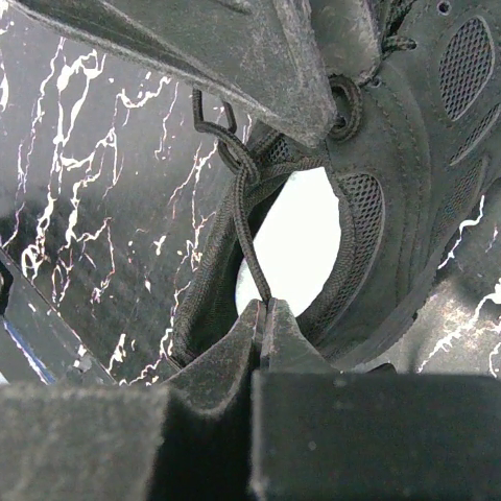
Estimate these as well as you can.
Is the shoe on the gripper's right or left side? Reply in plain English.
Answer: Should be right.
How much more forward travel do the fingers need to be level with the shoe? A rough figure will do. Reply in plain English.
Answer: 5 cm.
